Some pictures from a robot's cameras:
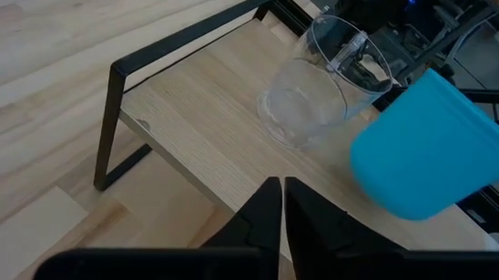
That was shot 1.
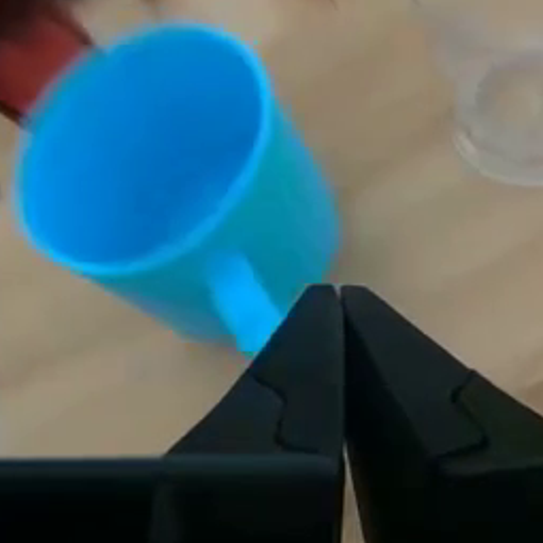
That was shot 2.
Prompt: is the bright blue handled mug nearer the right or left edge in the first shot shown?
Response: right

